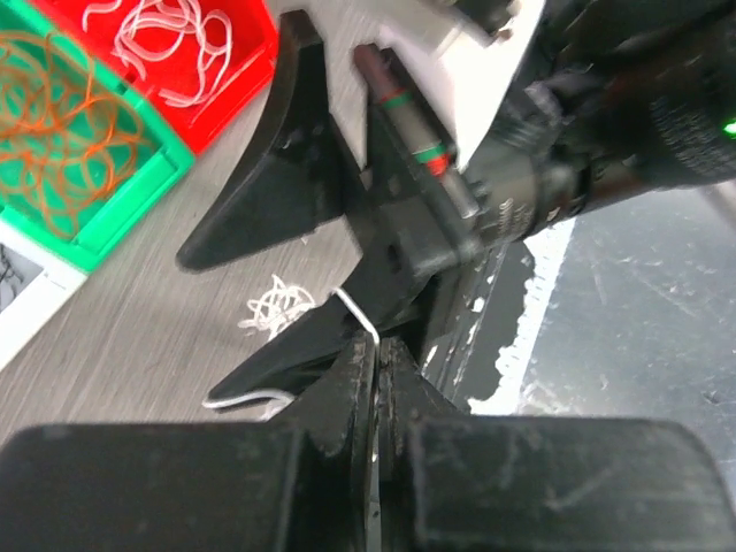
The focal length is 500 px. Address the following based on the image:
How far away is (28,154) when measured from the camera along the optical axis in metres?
0.392

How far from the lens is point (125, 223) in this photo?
38.4 centimetres

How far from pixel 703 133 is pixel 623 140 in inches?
1.08

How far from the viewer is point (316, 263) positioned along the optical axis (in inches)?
17.88

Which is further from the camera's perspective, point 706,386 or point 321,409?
point 706,386

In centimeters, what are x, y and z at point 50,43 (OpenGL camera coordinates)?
(-21.4, 15.7, -33.9)

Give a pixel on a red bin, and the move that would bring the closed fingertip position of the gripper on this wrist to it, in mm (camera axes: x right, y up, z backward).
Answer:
(228, 109), offset (-115, 154, -257)

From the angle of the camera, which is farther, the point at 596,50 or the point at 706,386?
the point at 706,386

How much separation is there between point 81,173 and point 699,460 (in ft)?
1.500

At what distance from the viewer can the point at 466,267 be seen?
0.128 m

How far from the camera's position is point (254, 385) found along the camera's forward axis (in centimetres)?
17.8

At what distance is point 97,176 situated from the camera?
0.405 m

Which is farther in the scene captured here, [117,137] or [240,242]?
[117,137]

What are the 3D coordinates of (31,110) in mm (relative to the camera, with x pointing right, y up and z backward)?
(-259, 127, -387)

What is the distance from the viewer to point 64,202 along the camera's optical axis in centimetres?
39.7

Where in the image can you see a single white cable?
[355, 312]

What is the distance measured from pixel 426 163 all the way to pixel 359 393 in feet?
0.221

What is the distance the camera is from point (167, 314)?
417 mm

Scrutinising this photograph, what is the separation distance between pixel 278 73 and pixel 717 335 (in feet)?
1.996
